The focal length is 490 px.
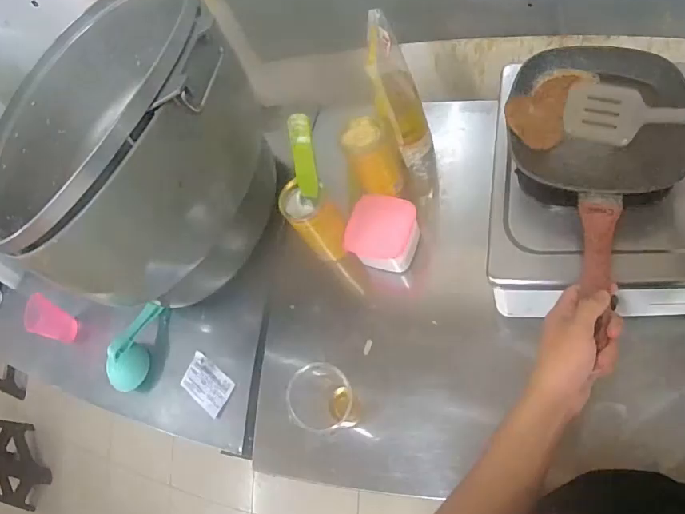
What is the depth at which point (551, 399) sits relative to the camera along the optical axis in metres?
0.397

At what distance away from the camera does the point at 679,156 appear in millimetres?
476

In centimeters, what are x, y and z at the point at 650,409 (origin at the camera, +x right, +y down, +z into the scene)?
(37.8, 20.7, 51.8)

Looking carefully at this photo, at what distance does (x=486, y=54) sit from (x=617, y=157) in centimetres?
49.3

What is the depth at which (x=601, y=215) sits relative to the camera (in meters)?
0.484

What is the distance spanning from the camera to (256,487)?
1516 millimetres

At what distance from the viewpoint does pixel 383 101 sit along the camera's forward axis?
2.202 feet

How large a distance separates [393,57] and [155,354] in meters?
0.659

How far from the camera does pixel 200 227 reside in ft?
2.431

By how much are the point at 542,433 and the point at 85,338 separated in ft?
3.209

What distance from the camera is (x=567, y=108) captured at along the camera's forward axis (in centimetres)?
57.7

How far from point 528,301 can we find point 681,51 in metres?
0.632

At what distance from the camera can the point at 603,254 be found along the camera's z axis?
0.472 meters

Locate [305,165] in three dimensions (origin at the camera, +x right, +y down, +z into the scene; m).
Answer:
(-0.053, -0.121, 0.661)

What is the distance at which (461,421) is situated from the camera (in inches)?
25.00

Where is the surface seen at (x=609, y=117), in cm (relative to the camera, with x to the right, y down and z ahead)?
(33.1, -17.9, 53.7)
